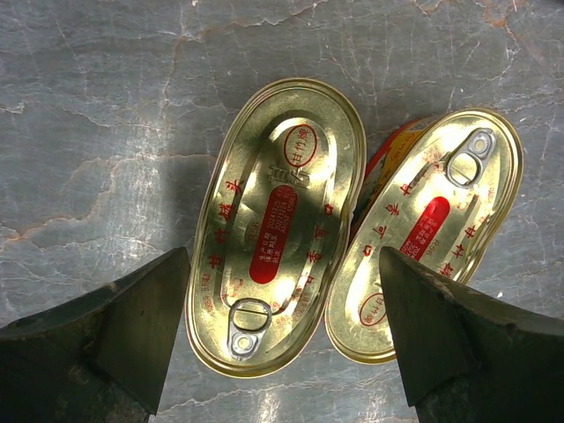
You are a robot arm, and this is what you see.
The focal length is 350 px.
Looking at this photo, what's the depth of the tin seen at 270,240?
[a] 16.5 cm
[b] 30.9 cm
[a] 16.5 cm
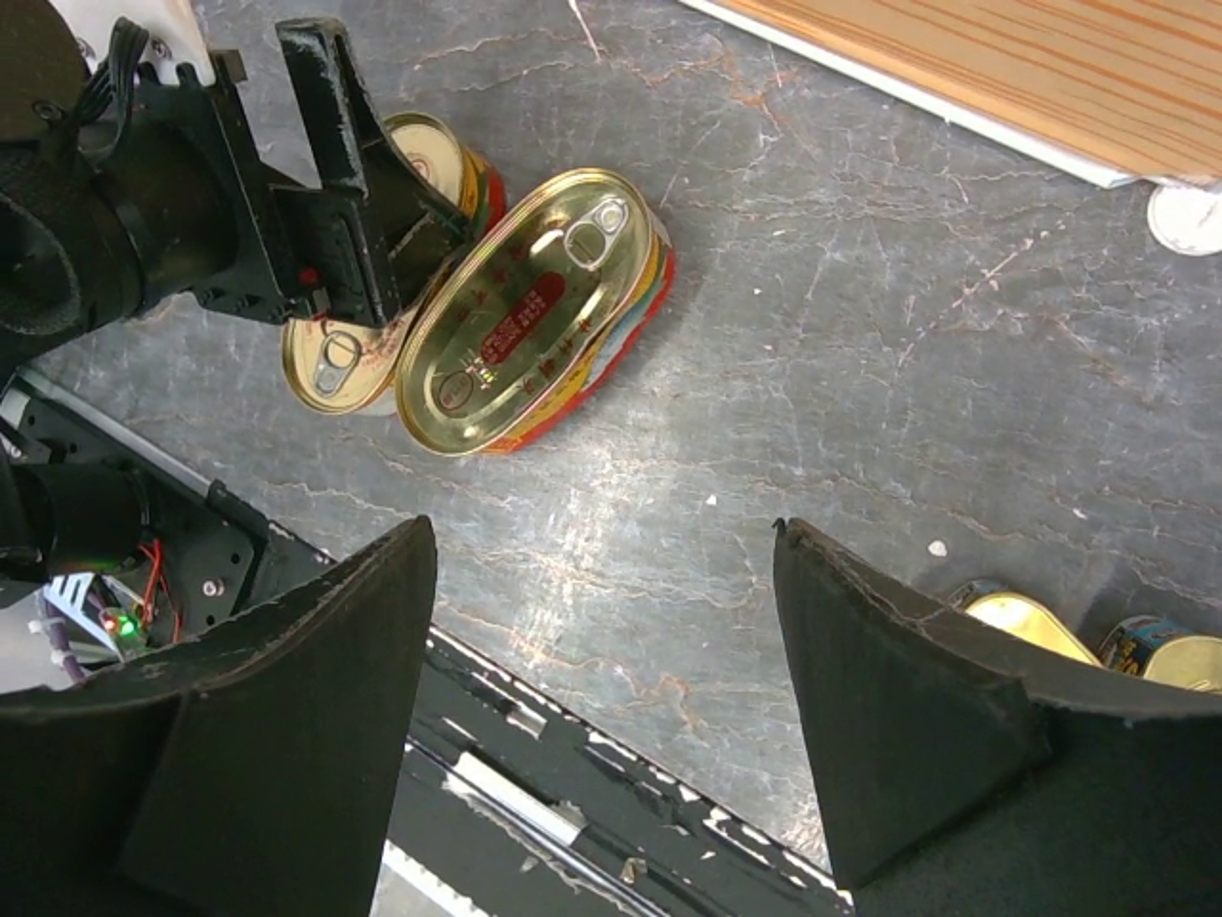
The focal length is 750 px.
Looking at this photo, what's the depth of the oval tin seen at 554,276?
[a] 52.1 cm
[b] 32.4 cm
[b] 32.4 cm
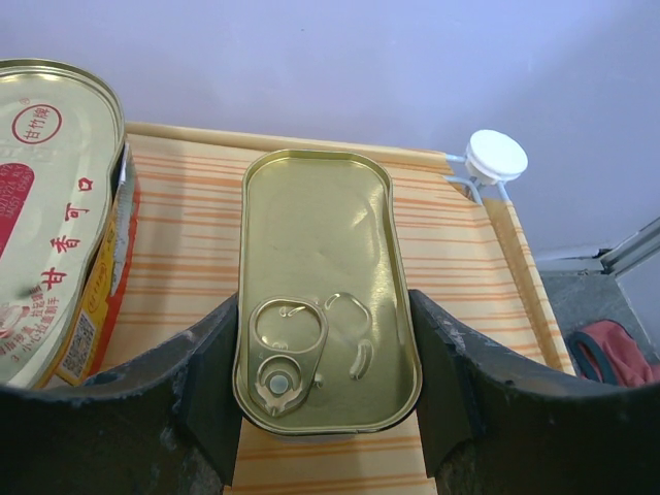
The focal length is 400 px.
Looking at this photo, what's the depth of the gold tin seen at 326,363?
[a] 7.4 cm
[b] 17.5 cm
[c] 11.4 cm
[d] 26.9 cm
[c] 11.4 cm
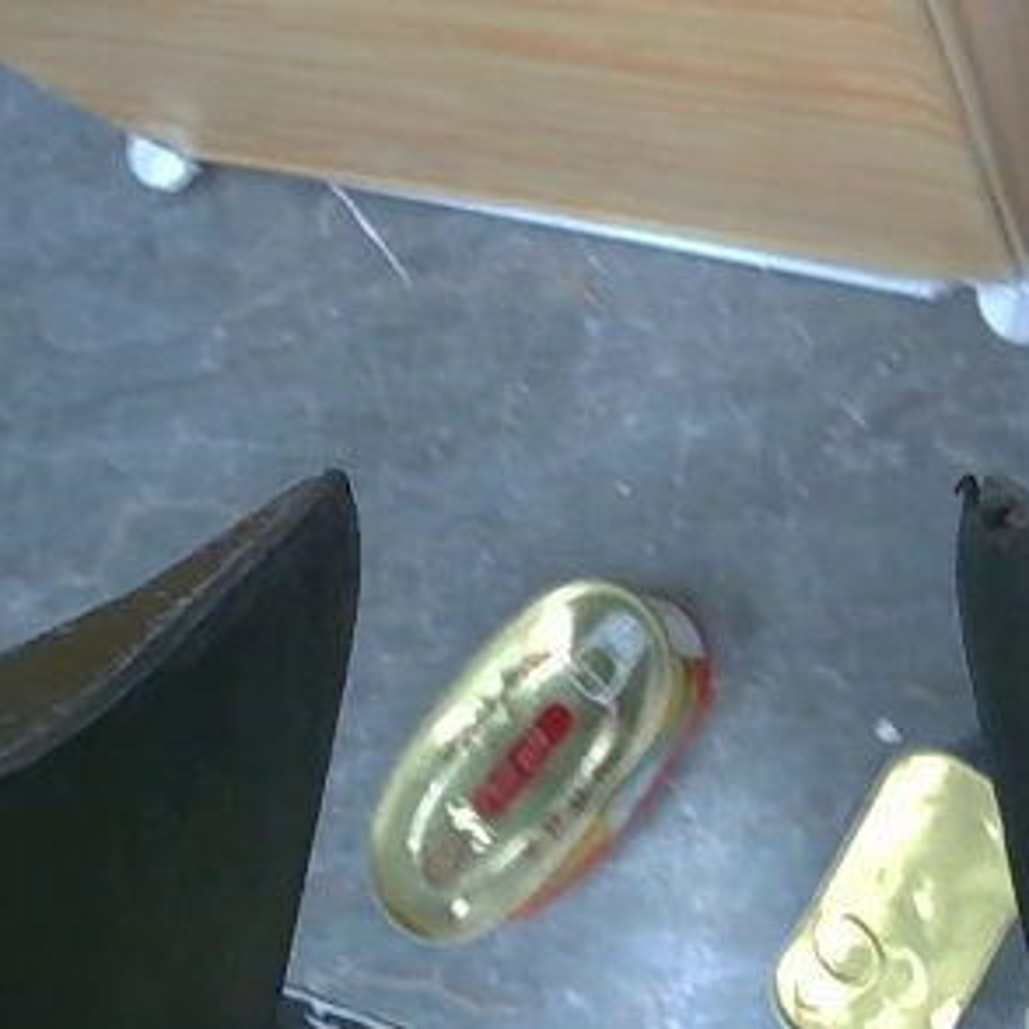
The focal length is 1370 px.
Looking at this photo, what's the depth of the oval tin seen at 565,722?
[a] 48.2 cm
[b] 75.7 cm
[a] 48.2 cm
